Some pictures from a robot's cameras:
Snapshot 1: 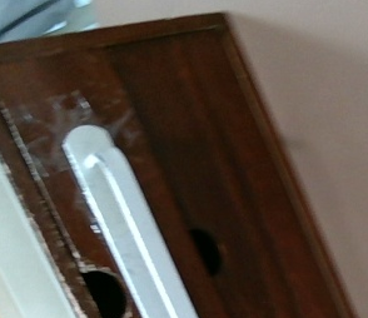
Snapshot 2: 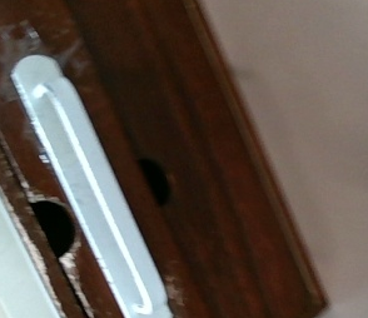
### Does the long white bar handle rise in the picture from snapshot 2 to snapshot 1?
no

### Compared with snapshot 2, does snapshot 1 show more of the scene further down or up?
up

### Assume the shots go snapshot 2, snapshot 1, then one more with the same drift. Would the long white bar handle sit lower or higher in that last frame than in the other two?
lower

